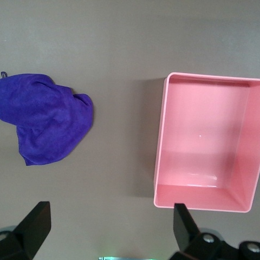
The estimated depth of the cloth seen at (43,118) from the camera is 55.2 centimetres.
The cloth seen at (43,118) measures 24.8 centimetres across.
